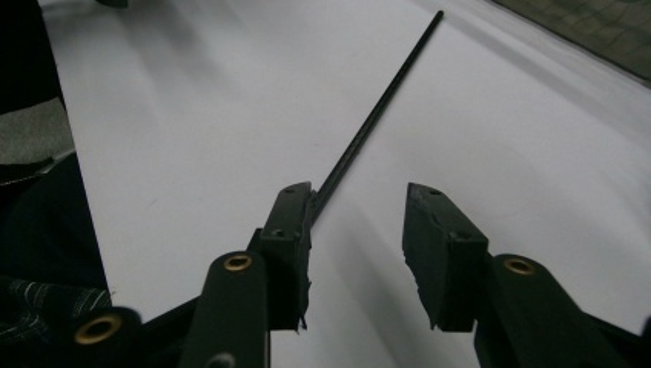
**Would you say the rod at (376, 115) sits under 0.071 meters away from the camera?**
no

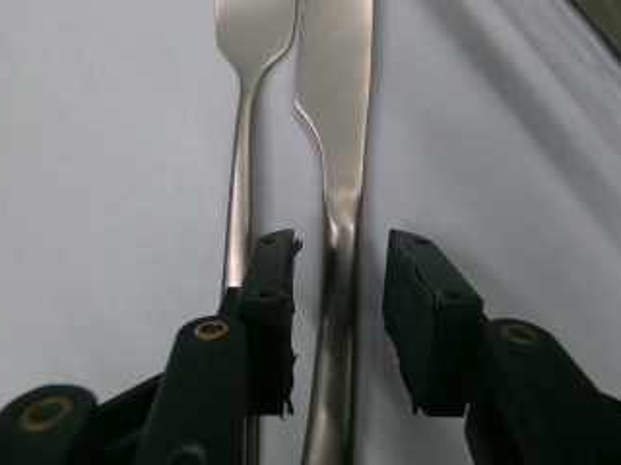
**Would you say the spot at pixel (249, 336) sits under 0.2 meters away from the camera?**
yes

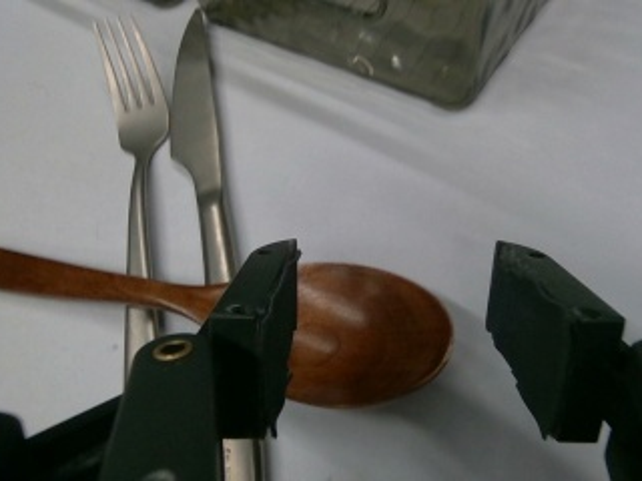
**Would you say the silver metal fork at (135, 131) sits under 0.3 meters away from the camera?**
yes

